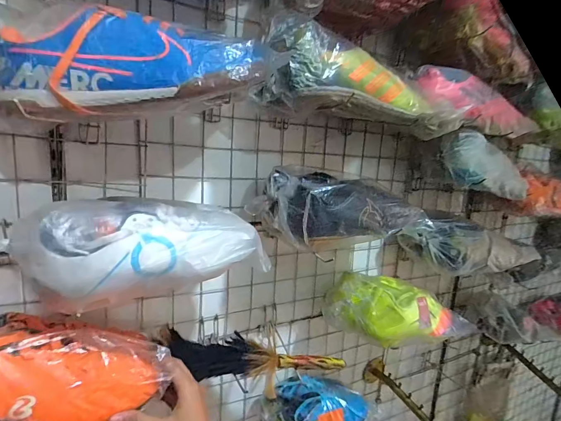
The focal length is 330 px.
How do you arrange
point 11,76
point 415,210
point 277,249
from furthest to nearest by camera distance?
point 277,249 → point 415,210 → point 11,76

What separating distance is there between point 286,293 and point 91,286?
421 mm

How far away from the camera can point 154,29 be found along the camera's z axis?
315 mm

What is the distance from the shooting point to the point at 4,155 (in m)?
0.437

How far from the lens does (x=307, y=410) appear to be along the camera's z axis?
2.053 feet

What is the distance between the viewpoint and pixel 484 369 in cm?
98.5

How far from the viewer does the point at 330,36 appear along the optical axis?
17.16 inches

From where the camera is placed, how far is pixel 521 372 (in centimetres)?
123.1

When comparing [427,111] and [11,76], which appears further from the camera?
[427,111]

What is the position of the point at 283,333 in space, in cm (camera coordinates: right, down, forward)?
(0.7, 26.2, 70.3)

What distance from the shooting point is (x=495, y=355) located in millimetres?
1100

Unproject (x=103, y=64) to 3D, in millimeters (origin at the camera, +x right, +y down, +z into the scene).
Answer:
(-162, -133, 301)

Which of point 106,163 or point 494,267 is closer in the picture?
point 106,163

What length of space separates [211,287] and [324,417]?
12.56 inches

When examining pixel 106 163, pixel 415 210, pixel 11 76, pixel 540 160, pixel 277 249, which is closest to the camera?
pixel 11 76

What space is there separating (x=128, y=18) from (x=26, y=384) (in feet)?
1.229

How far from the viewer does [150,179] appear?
0.521 metres

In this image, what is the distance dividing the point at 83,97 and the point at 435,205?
807mm

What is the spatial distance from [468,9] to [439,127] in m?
0.195

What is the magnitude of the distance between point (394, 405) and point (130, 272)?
2.829 feet

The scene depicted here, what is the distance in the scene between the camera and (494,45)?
0.576 m

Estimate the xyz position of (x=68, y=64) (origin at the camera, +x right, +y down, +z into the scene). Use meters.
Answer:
(-0.189, -0.130, 0.294)
